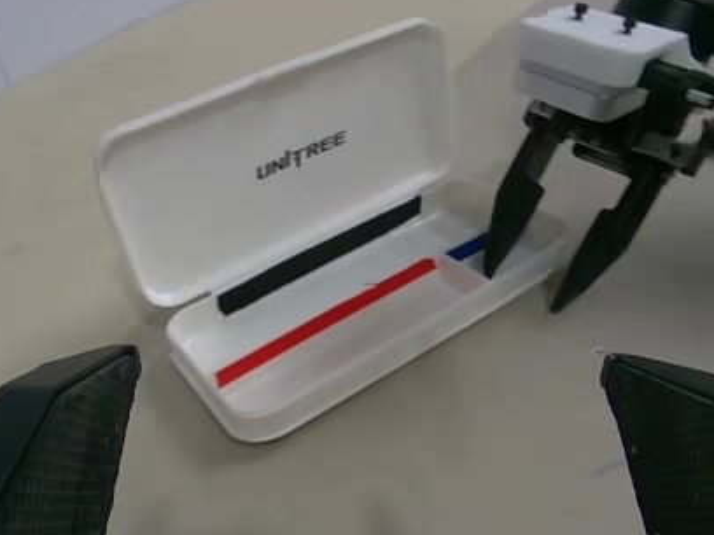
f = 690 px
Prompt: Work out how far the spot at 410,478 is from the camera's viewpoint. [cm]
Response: 26.5 cm

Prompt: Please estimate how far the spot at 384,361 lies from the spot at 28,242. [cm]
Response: 26.7 cm

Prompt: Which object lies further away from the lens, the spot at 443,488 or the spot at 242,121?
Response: the spot at 242,121

